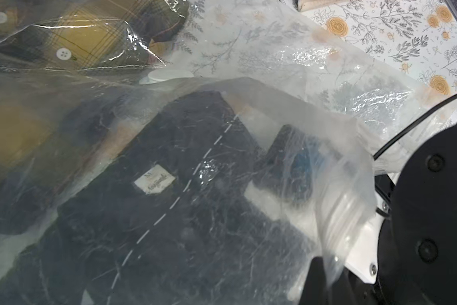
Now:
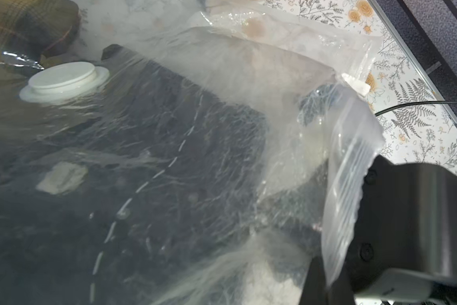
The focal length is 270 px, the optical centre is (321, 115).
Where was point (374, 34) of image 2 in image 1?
[451, 41]
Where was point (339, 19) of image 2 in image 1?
[418, 23]
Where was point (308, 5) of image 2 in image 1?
[389, 7]
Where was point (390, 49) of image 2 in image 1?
out of view
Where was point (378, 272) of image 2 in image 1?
moved
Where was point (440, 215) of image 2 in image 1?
moved
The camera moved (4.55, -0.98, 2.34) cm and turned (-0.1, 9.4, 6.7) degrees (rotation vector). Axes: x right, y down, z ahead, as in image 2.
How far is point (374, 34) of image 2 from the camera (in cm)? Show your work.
Match in image 1: (451, 41)
Lens distortion: small, but non-square pixels can throw off triangulation
Depth ≈ 56.7 cm
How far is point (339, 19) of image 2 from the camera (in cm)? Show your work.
Match in image 1: (418, 23)
Lens distortion: small, but non-square pixels can throw off triangulation
Depth ≈ 54.0 cm
